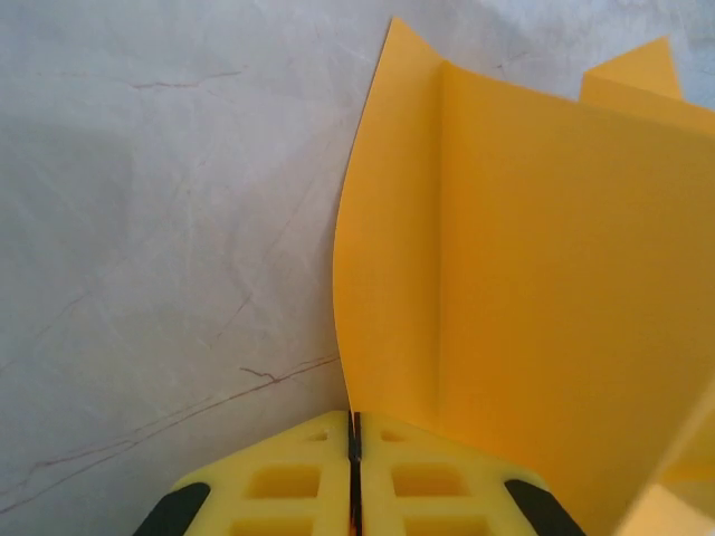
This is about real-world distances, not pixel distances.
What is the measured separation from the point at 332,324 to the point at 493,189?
42 mm

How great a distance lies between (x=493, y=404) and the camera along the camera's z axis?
3.68 inches

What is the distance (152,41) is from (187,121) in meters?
0.01

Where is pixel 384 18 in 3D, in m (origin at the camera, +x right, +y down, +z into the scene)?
(0.007, -0.050, 0.087)

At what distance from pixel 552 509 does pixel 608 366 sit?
0.105 ft

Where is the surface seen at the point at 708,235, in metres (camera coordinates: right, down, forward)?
(0.053, -0.005, 0.064)

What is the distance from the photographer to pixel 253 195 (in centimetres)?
7.6

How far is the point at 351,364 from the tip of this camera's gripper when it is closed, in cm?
1.5

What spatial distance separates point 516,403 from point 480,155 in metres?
0.05

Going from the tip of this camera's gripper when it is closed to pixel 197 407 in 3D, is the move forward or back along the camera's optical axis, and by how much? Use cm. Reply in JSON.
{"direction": "back", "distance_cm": 1.8}

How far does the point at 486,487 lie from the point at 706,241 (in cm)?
4.9

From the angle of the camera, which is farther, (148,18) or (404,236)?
(404,236)

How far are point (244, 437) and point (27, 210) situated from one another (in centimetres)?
5.1

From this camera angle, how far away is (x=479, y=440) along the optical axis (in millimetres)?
97

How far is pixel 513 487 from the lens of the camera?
0.06 m

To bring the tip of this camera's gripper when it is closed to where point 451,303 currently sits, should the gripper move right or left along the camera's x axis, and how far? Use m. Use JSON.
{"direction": "right", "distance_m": 0.022}

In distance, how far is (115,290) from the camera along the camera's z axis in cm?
6.5

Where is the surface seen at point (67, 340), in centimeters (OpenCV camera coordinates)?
(-4.1, 1.0, 6.3)

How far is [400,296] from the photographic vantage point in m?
0.10

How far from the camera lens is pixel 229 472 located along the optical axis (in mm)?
66

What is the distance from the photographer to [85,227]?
62mm

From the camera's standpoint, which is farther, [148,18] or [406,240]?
[406,240]

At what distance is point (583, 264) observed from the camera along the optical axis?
0.08 metres

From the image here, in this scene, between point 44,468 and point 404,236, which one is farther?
point 404,236

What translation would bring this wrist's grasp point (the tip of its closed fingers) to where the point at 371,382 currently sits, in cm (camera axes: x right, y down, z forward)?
(0.4, -1.1, 0.1)
